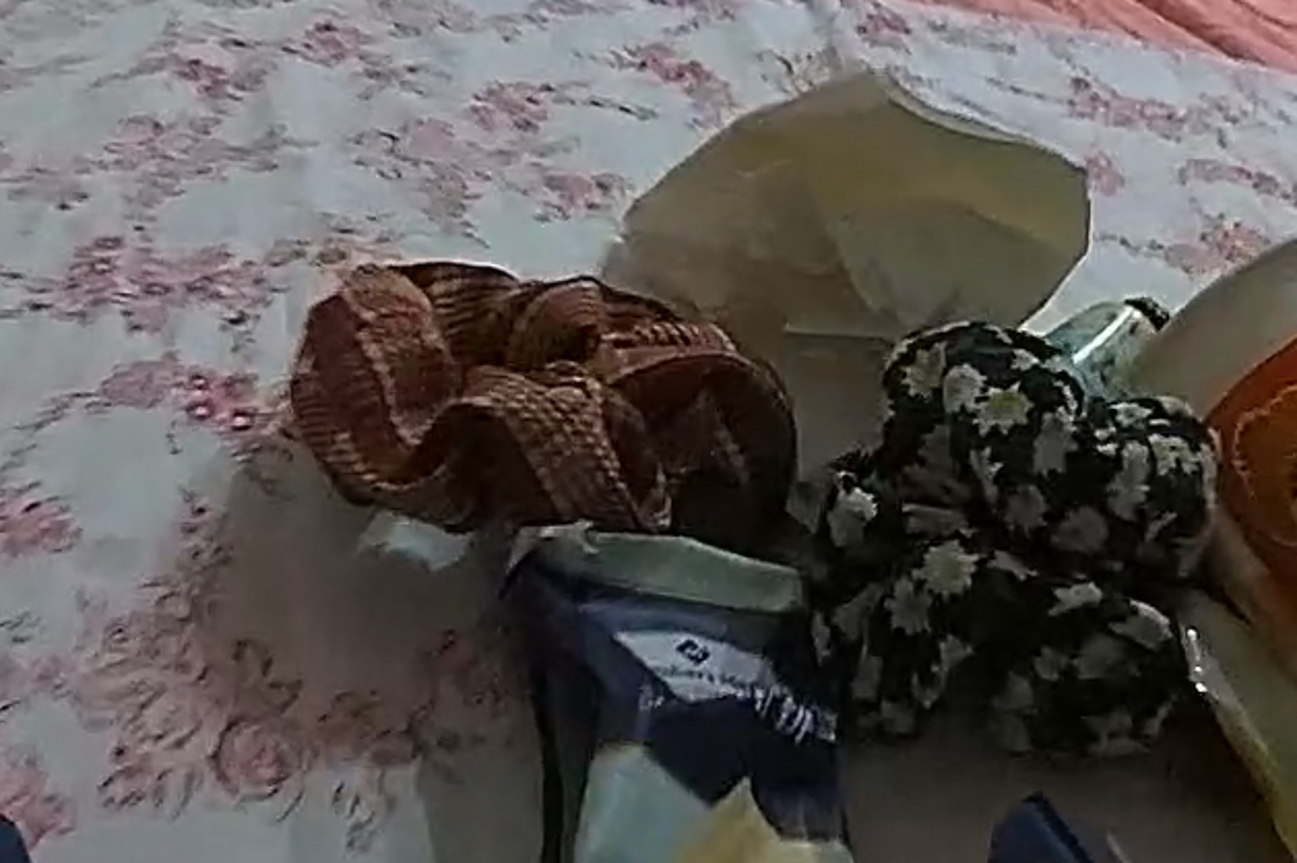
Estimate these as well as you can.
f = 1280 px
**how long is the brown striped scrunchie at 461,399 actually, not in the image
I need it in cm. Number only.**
9.0

